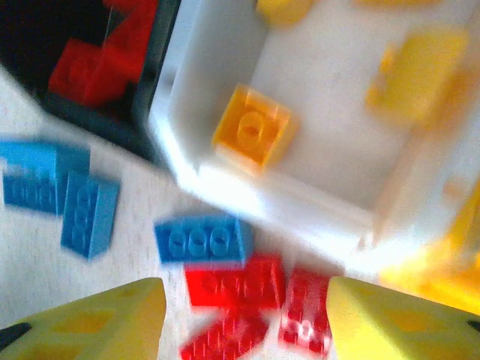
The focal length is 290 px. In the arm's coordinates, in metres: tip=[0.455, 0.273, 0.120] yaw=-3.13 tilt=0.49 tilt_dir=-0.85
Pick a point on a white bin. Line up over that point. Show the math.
White bin: at (199, 75)
Where the gripper would land: (287, 234)
Offset right in the image ~ -0.031 m
Offset up in the image ~ 0.078 m
Image right, in the arm's axes = (cos(yaw), sin(yaw)) = (cos(-3.13), sin(-3.13)) = (-1.000, -0.012)
Image up, in the arm's axes = (-sin(yaw), cos(yaw)) = (0.012, -1.000)
Move = offset right * image right + offset up * image up = -0.031 * (-1.000, -0.012) + 0.078 * (0.012, -1.000) = (0.032, -0.078) m
Goal = tip + move = (0.455, 0.273) + (0.032, -0.078) = (0.487, 0.195) m
Length of the move = sqrt(0.032**2 + (-0.078)**2) = 0.084 m
Lined up already (within 0.02 m)? 0.084 >= 0.02, so no
